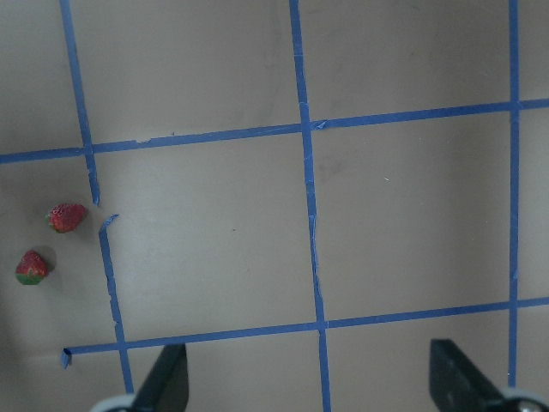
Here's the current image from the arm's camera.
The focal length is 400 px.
the strawberry seen at 65,216 width - 3.2 centimetres.
camera range to the strawberry seen at 65,216 - 43.3 centimetres.
